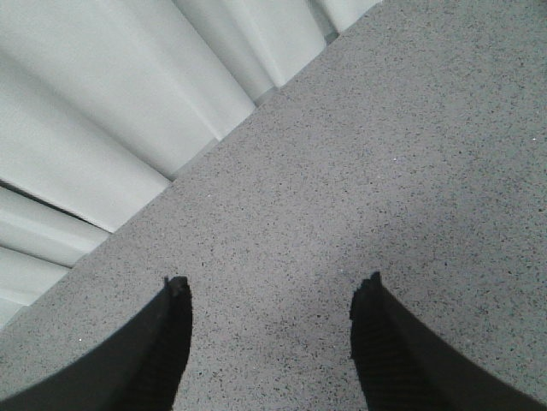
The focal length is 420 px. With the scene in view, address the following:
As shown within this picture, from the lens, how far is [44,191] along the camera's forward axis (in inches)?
18.51

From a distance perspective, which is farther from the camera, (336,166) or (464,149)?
(336,166)

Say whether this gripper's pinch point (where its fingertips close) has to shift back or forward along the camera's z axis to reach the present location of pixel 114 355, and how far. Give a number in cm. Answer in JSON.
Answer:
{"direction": "back", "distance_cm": 4.2}

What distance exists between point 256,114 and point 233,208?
0.141m

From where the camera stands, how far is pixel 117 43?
1.407ft

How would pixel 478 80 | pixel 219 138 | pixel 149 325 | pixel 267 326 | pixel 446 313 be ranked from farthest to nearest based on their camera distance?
pixel 219 138 > pixel 478 80 > pixel 267 326 > pixel 446 313 > pixel 149 325

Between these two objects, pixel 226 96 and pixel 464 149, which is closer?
pixel 464 149

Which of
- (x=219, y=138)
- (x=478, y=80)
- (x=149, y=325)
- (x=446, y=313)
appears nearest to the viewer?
(x=149, y=325)

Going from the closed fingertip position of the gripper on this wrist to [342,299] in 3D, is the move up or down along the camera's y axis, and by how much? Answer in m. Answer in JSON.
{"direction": "down", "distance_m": 0.079}

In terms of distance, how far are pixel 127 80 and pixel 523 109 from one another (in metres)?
0.424

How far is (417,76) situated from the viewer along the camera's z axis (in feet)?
1.686

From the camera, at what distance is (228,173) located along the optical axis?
55.2cm

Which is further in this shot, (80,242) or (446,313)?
(80,242)

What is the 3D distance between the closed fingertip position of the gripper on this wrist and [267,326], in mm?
345

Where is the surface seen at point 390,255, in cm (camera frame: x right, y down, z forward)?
(11.8, 6.8, 43.0)

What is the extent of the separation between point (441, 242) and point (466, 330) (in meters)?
0.084

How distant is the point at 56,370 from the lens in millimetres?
513

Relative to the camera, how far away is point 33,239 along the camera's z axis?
0.514 metres

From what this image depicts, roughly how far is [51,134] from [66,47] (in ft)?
0.293

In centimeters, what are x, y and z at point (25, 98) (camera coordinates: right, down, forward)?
(-24.0, -8.7, 41.0)

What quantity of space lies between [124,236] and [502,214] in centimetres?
45.1

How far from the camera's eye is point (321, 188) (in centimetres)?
49.2

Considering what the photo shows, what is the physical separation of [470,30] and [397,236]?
278mm

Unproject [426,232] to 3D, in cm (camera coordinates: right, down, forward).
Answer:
(15.3, 4.4, 42.7)

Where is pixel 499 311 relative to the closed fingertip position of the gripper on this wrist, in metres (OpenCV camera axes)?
(0.199, 0.075, 0.258)

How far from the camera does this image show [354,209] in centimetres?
46.7

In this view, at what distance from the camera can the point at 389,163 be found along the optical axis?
0.476 meters
